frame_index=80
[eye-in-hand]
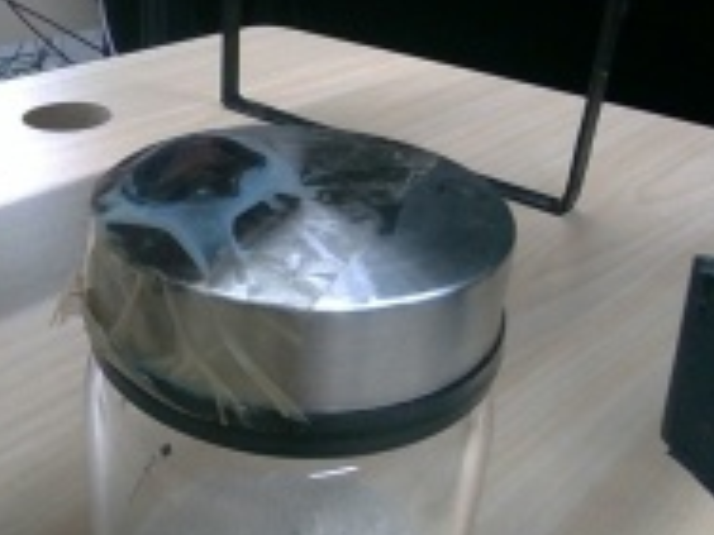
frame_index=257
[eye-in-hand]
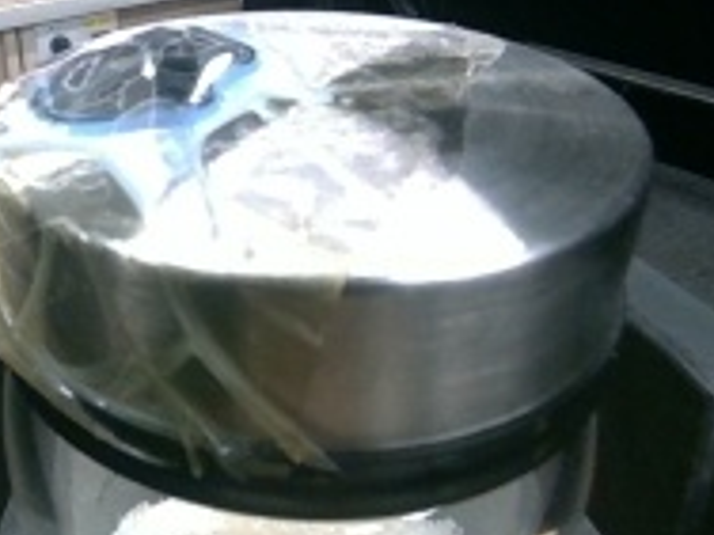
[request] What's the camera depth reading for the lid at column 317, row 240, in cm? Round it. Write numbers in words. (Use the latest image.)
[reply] six centimetres
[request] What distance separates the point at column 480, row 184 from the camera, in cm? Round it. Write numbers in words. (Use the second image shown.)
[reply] seven centimetres
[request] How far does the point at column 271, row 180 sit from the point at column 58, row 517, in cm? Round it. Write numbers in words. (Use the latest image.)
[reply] four centimetres
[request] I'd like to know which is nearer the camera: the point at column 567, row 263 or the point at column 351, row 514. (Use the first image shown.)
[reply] the point at column 351, row 514
